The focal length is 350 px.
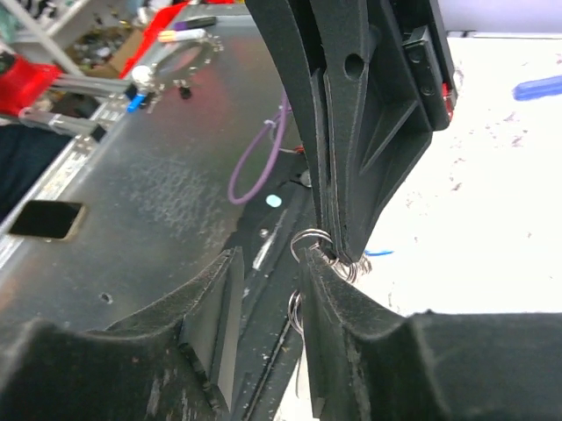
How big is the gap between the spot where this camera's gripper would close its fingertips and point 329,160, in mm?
50

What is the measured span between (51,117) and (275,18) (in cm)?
79.5

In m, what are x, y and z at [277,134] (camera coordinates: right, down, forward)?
(-0.011, -0.123, 0.541)

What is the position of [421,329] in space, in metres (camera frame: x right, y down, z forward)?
(0.015, 0.012, 0.036)

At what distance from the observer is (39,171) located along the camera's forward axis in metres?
0.876

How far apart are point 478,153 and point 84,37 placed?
2475 mm

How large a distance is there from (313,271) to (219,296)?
3.3cm

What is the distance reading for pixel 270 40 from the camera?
14.7cm

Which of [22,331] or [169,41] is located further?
[169,41]

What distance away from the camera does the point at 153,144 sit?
24.74 inches

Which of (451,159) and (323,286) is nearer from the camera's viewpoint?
(323,286)

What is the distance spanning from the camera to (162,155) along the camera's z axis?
0.604 m

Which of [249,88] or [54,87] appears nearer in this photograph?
[249,88]

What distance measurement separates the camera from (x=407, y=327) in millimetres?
38

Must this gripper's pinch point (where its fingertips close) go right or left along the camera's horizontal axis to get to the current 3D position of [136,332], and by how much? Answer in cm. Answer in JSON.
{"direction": "left", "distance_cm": 2.1}

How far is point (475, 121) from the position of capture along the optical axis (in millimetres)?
453

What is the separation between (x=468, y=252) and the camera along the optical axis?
372mm

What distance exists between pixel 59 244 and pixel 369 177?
591 millimetres

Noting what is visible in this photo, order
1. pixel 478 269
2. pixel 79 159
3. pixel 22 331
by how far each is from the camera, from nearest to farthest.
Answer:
1. pixel 22 331
2. pixel 478 269
3. pixel 79 159

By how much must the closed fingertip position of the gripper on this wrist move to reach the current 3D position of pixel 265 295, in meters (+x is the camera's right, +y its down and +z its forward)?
(-0.016, 0.080, 0.267)

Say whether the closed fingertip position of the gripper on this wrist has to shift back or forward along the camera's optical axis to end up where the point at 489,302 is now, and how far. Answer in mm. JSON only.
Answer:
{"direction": "forward", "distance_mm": 193}

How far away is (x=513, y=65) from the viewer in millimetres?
482

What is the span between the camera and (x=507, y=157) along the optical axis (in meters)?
0.414

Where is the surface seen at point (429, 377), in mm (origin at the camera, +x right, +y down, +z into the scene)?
(15, 17, 35)

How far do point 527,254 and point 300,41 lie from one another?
34.5 centimetres

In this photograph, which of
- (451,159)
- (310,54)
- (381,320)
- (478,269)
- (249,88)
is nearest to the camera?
(381,320)

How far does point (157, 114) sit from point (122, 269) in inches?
12.80
